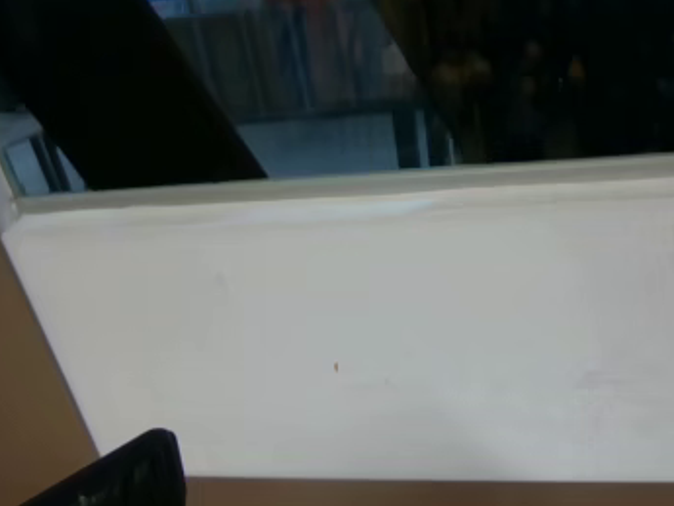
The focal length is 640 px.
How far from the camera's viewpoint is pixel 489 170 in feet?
1.959

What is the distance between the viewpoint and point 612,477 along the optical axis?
0.694 meters

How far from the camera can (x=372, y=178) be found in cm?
63.6

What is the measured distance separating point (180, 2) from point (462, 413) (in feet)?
1.673

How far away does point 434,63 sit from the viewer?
0.576m

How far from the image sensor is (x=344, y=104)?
0.618 metres

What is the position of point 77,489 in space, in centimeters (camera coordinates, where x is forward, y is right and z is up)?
(8.1, -3.0, -2.8)

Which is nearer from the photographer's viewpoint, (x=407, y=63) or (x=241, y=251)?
(x=407, y=63)

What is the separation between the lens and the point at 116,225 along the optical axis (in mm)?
704

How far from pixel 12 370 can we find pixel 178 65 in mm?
382

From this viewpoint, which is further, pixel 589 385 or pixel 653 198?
pixel 589 385

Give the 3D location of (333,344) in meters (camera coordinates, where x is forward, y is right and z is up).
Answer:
(0.702, -0.001, -0.100)

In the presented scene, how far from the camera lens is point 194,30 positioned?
62.7 centimetres

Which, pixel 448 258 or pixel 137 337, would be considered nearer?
pixel 448 258

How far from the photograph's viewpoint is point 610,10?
513 millimetres

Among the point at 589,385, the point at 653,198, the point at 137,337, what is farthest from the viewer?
the point at 137,337

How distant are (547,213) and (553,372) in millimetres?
183

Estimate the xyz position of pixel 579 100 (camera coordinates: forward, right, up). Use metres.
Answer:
(0.553, 0.222, 0.140)

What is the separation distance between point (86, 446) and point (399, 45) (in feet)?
2.052

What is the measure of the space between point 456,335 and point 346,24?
0.325m

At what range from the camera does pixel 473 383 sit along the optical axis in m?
0.680

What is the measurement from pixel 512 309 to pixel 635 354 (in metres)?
0.136

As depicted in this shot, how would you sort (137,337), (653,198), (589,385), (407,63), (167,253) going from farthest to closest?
(137,337)
(167,253)
(589,385)
(407,63)
(653,198)
